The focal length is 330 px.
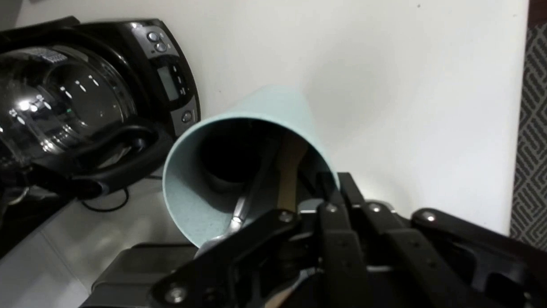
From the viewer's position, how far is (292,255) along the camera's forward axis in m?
0.122

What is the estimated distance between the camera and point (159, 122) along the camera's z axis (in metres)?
0.388

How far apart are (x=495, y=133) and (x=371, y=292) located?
1.187 ft

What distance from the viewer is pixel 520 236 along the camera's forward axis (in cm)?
141.7

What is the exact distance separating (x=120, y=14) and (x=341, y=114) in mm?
290

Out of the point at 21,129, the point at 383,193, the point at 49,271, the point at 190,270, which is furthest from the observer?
the point at 49,271

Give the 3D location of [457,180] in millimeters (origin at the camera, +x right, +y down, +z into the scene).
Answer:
(223, 32, 394)

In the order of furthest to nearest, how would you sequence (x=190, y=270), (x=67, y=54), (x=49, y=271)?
(x=49, y=271)
(x=67, y=54)
(x=190, y=270)

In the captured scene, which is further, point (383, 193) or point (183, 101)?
point (383, 193)

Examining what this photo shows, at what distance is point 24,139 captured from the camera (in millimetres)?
297

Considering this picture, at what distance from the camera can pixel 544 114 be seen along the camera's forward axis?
46.20 inches

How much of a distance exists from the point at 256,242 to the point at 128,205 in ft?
1.621

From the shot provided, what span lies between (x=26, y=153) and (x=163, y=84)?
14.8cm

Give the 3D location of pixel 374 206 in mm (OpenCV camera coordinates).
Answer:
(40, 21, 129)

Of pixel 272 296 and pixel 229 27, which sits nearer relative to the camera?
pixel 272 296

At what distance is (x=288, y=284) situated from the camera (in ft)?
0.396

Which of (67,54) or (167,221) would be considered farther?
(167,221)

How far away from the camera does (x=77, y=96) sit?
32.3 centimetres

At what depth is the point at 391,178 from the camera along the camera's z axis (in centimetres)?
41.4

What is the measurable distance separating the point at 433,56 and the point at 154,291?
0.345 m

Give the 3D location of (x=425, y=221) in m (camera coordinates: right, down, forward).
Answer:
(0.055, 0.024, 0.118)

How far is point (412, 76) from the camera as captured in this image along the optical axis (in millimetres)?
349

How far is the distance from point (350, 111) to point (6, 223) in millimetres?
364
